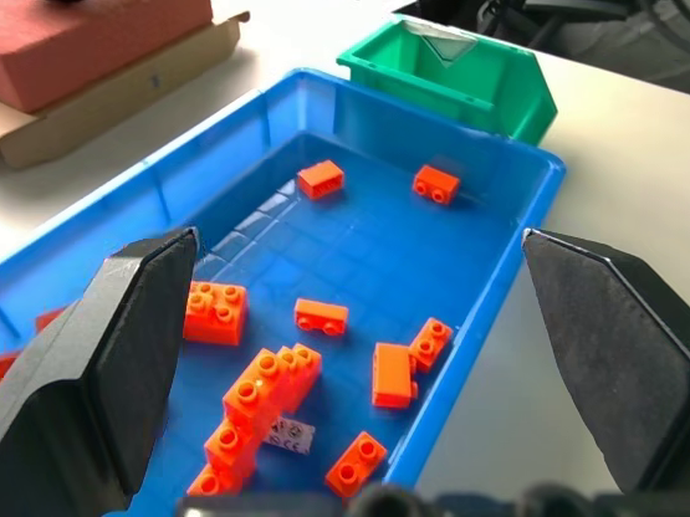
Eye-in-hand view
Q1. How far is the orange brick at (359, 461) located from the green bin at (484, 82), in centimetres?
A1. Around 35.4 centimetres.

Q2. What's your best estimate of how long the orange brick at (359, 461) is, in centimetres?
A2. Around 2.9 centimetres.

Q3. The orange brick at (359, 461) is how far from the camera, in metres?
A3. Around 0.230 metres.

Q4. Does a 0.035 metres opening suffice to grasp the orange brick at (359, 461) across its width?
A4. Yes.

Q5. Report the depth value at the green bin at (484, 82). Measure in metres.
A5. Around 0.449 metres.

